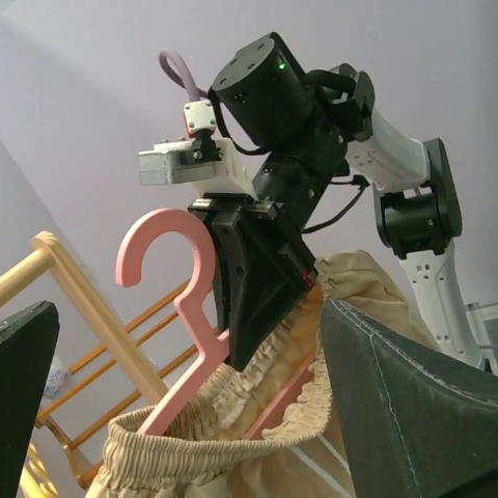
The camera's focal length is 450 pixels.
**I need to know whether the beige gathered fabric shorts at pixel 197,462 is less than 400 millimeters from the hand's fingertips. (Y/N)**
Y

